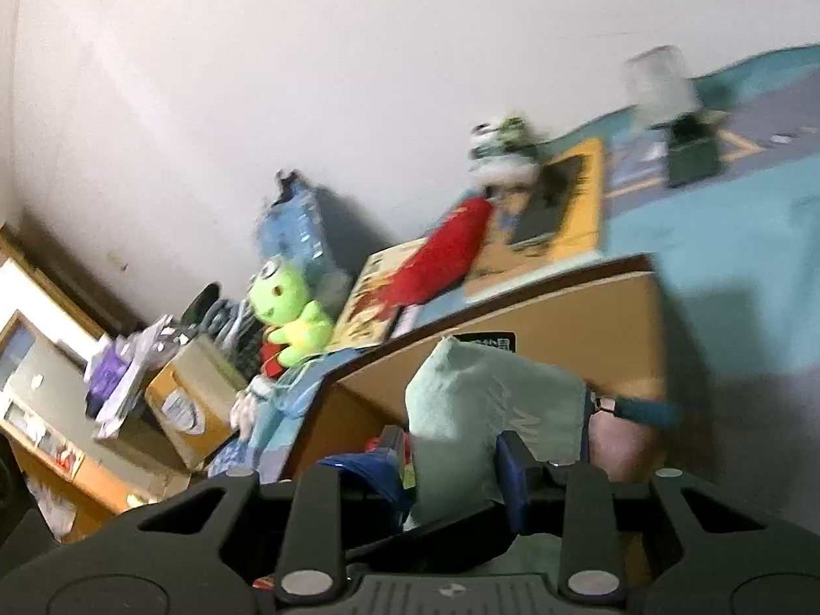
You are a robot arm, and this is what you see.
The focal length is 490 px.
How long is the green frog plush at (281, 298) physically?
~16.6 cm

